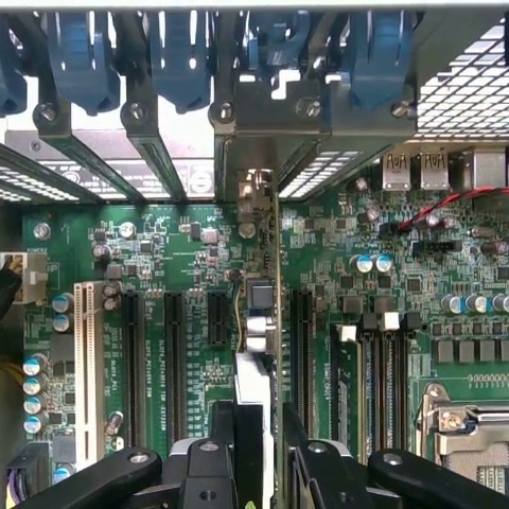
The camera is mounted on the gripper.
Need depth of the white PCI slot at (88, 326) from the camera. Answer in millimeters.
193 millimetres
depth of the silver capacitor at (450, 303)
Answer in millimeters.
205 millimetres
